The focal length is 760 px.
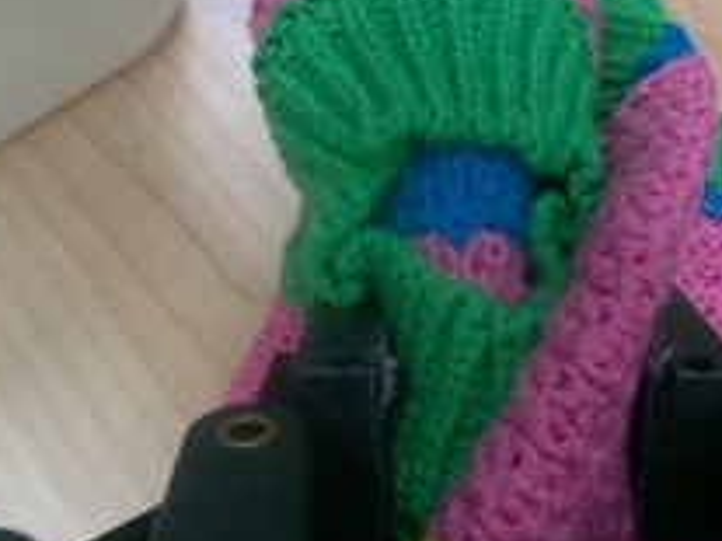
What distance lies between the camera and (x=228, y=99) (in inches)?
7.59

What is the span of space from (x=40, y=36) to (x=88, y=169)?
0.133ft

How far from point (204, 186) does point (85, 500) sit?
76 millimetres

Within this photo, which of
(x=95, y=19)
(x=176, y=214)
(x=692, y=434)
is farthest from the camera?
(x=176, y=214)

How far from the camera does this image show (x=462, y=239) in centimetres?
8.8

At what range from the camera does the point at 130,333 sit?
177 mm

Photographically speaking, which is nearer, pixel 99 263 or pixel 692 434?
pixel 692 434

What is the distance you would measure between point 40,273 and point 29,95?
3.9 centimetres

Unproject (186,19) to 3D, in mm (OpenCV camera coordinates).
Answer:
(-44, -63, 195)

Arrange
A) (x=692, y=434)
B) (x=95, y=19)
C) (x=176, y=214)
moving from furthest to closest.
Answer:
(x=176, y=214) → (x=95, y=19) → (x=692, y=434)

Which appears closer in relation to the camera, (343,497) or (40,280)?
(343,497)

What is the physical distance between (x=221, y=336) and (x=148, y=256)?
25 millimetres

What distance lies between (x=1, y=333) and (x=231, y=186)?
6.1 centimetres

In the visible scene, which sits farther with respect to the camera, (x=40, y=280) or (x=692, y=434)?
(x=40, y=280)

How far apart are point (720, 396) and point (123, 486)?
0.445 ft

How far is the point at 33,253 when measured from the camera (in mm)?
177

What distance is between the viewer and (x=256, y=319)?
0.599 ft

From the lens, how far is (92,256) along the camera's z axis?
179 mm

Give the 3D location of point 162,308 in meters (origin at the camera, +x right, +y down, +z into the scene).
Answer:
(-0.046, 0.009, 0.179)

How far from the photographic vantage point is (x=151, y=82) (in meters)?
0.190

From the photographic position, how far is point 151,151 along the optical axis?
187mm

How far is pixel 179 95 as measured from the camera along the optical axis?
0.191 metres

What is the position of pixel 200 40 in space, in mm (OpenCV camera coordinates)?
(-40, -58, 195)
